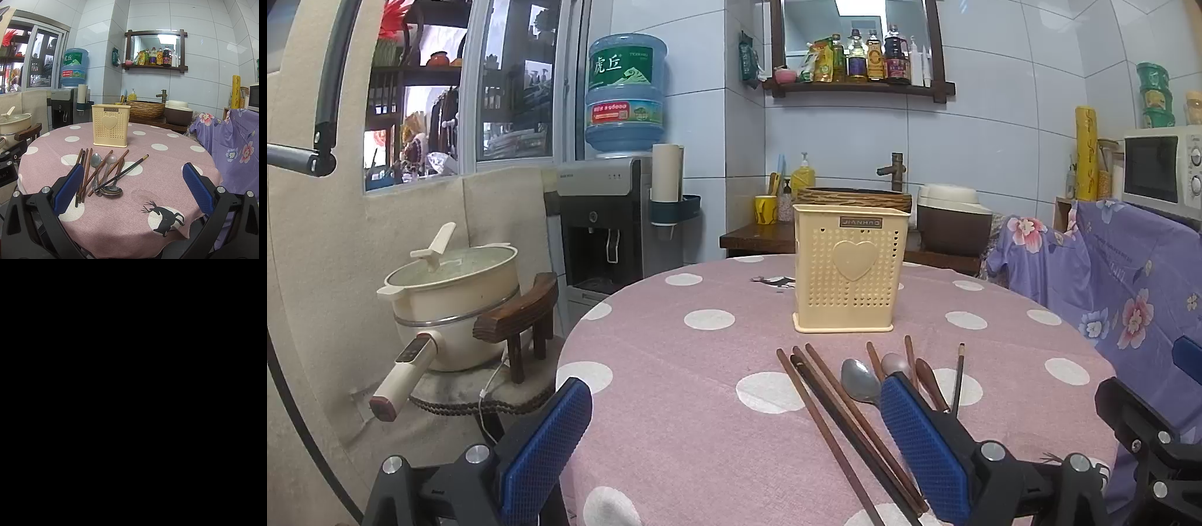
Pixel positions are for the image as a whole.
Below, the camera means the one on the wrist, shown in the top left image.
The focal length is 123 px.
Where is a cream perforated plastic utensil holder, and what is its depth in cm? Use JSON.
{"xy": [111, 127], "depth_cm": 44.5}
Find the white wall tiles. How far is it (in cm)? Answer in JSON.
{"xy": [202, 60], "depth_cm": 107.0}
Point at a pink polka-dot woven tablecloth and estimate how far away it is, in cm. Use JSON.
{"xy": [153, 179], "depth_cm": 28.8}
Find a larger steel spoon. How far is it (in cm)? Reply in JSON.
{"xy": [111, 190], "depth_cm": 22.2}
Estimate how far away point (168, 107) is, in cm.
90.5
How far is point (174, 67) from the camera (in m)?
1.14
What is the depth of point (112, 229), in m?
0.14
